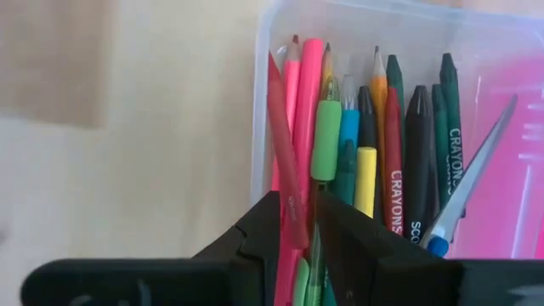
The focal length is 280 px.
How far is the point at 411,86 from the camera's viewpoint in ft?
0.475

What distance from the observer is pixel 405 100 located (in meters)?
0.143

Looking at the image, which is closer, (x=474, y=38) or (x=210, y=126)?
(x=210, y=126)

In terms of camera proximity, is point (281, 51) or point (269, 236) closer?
point (269, 236)

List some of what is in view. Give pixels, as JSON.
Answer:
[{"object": "clear plastic supply box", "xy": [263, 51]}]

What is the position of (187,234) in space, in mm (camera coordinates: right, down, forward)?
(-41, 38, 132)

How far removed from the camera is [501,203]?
0.166m

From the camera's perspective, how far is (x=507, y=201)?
0.167 meters

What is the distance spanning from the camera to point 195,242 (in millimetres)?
133

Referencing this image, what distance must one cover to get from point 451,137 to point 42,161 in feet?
0.590

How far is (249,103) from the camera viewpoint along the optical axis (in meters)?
0.130

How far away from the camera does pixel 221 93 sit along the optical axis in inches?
4.96

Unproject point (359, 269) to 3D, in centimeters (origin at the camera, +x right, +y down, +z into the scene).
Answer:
(2.1, 2.8, 6.8)

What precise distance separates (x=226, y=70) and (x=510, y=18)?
0.533 feet

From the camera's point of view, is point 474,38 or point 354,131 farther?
point 474,38

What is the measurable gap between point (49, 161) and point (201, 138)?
62mm

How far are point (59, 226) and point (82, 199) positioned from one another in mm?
15

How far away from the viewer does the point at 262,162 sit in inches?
5.18
